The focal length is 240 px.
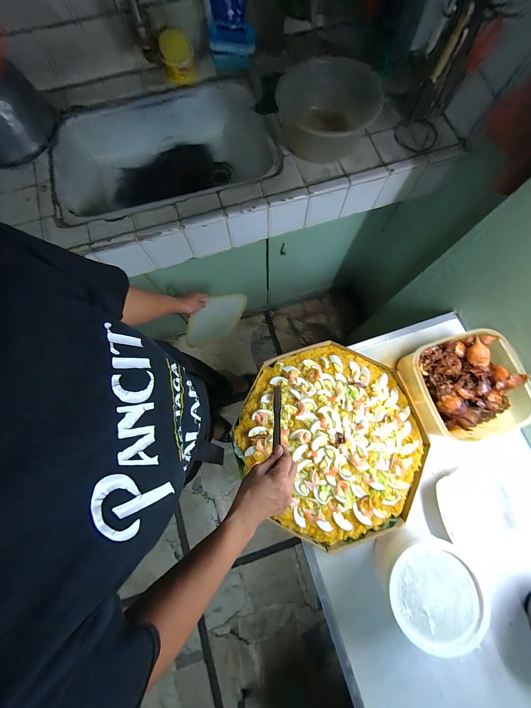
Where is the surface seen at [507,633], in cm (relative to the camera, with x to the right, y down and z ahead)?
(53.3, 61.6, 52.7)

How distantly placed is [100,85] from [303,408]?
1.16 meters

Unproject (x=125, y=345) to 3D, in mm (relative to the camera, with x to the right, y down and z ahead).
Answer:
(-142, -9, 243)

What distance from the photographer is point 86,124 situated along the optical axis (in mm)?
735

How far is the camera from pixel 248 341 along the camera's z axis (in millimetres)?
1350

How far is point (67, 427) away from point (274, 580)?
1.34m

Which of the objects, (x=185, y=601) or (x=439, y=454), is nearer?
(x=185, y=601)

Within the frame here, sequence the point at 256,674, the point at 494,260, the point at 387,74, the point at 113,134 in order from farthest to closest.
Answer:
1. the point at 256,674
2. the point at 113,134
3. the point at 387,74
4. the point at 494,260

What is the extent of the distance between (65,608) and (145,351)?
19.8 cm

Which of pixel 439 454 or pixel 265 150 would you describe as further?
pixel 265 150

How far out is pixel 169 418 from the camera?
0.27 meters

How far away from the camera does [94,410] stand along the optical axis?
0.21 m

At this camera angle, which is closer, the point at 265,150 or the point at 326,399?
the point at 326,399

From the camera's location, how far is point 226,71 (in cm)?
74.8

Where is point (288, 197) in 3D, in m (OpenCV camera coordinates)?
(0.058, -0.392, 0.600)

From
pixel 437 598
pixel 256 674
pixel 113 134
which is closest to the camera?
pixel 437 598

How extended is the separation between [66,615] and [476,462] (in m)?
0.70

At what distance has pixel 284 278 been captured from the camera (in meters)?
1.16

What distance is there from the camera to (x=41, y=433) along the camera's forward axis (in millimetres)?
172

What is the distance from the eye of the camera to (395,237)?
2.887 ft

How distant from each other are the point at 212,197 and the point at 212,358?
2.756 feet

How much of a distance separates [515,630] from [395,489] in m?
0.42

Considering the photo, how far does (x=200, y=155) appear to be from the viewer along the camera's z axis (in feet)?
2.77
